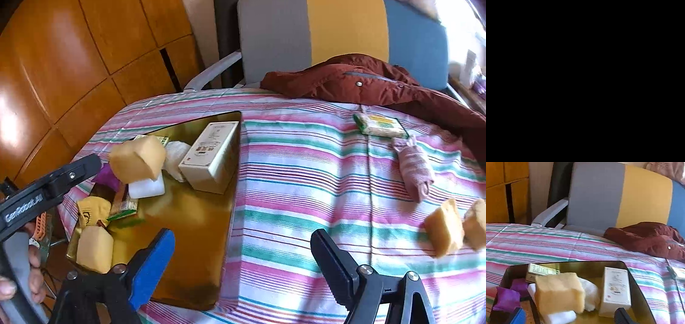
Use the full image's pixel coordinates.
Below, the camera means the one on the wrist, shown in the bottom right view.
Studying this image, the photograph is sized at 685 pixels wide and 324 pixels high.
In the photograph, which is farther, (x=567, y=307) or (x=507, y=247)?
(x=507, y=247)

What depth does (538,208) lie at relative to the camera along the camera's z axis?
1391 millimetres

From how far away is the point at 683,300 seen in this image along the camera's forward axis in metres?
0.294

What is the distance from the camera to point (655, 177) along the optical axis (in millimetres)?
845

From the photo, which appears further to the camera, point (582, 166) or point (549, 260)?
point (582, 166)

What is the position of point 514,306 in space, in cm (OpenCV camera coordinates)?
(-12.3, 10.5, 19.3)

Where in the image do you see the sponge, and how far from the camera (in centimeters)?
(559,295), 18.1 centimeters

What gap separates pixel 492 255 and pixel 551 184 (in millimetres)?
879

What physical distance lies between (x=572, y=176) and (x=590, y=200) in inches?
9.35

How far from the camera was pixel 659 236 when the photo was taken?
16.44 inches

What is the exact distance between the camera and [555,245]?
446 mm

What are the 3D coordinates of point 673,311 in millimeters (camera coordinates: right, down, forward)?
(239, 160, 268)

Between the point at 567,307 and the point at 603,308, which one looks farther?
the point at 603,308

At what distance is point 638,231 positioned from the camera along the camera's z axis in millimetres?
578

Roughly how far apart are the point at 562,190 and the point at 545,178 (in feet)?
1.196

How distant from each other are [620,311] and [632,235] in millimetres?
377

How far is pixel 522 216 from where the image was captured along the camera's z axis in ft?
4.011

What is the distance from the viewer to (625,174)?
2.909 ft
